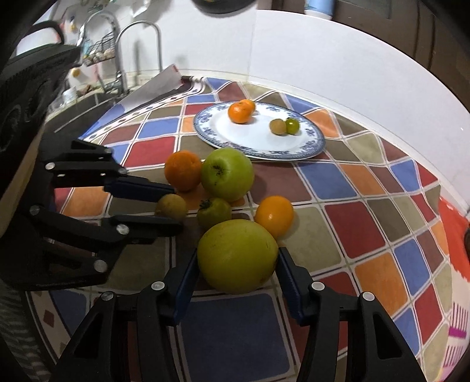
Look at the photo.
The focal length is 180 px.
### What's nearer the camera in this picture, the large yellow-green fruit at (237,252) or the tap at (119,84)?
The large yellow-green fruit

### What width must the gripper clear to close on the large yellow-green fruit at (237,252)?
About 4.6 centimetres

